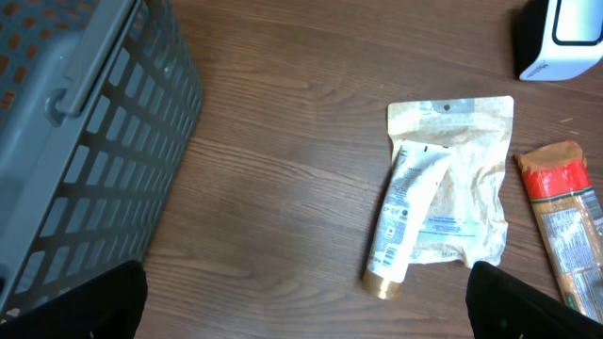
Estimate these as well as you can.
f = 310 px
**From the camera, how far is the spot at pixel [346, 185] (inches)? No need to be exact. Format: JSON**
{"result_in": 17}

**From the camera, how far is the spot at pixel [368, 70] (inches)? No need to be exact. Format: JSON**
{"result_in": 18}

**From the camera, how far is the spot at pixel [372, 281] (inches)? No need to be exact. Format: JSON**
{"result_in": 15}

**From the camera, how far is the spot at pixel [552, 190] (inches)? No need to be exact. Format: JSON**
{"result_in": 17}

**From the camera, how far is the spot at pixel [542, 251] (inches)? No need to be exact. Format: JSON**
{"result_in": 17}

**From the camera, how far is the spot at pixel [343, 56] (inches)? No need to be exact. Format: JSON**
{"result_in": 18}

